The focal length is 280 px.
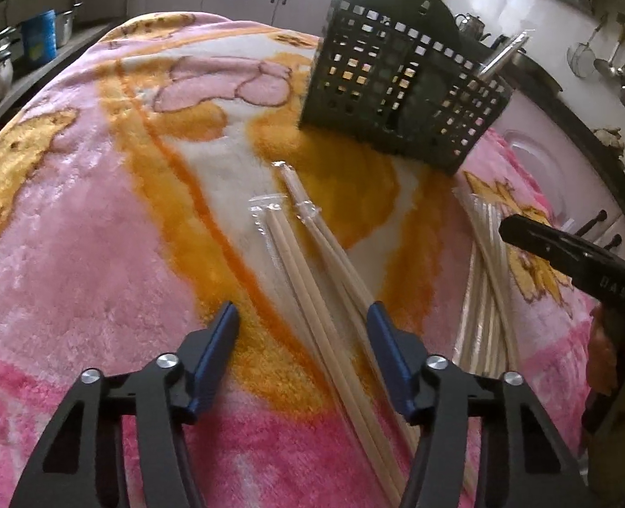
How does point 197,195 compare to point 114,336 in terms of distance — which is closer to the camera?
point 114,336

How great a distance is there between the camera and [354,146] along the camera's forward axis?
0.226 meters

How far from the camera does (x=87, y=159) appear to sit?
0.439 feet

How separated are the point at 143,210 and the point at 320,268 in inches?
4.06

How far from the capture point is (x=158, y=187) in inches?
5.58

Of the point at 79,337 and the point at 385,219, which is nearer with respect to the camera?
the point at 79,337

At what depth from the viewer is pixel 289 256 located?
0.479 feet

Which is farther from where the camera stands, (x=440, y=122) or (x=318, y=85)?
(x=440, y=122)

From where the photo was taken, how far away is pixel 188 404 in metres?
0.062

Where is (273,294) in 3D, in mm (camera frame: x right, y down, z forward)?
(-19, 19, 131)

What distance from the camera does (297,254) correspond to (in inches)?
5.83

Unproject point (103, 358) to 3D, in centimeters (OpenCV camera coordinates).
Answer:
(-8.8, 4.6, 8.7)

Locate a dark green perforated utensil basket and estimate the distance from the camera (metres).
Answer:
[396,90], 0.193 metres

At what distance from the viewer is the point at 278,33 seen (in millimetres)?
400

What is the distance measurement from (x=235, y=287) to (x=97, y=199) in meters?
0.101

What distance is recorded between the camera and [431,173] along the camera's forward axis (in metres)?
0.247

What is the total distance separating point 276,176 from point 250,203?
0.031m

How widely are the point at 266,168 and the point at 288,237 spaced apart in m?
0.056
